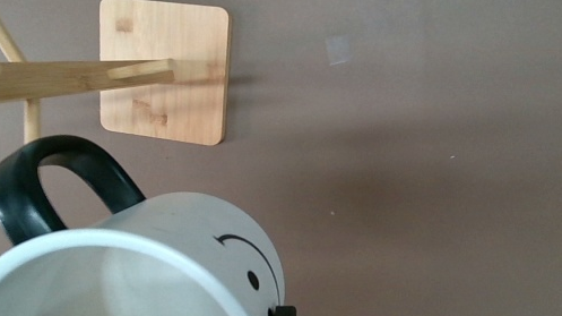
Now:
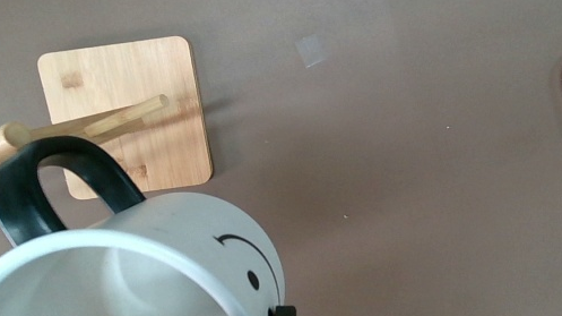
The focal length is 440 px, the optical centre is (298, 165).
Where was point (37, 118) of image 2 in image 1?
[90, 51]
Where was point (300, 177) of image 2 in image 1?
[299, 164]
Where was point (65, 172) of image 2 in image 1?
[101, 103]
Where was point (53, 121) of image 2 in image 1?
[100, 57]
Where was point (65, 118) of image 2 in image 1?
[111, 56]
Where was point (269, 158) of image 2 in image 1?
[276, 139]
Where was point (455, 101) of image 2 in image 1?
[465, 133]
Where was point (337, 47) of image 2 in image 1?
[363, 52]
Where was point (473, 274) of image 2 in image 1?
[440, 304]
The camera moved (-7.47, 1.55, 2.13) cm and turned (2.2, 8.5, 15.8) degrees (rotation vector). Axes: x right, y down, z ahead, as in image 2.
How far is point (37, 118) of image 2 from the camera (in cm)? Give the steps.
In image 1: (90, 51)
Lens distortion: small
Without the rotation = (90, 51) rotated by (-2.2, -8.5, -15.8) degrees = (-18, 134)
Disparity in x = -18 - 37 = -55 px
Pixels from centre = -18 - 298 = -316 px
Depth = (focal length × move right - pixels from centre × move ahead) / disparity = (440 × (-7.47) - (-316) × 2.13) / (-55) = (-3286.8 - (-673.08)) / (-55) = -2613.72 / (-55) = 47.5 cm
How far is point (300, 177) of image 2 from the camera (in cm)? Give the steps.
In image 1: (299, 164)
Lens distortion: small
Without the rotation = (299, 164) rotated by (-2.2, -8.5, -15.8) degrees = (236, 190)
Disparity in x = 236 - 300 = -64 px
Pixels from centre = 236 - 298 = -62 px
Depth = (focal length × move right - pixels from centre × move ahead) / disparity = (440 × (-7.47) - (-62) × 2.13) / (-64) = (-3286.8 - (-132.06)) / (-64) = -3154.74 / (-64) = 49.3 cm
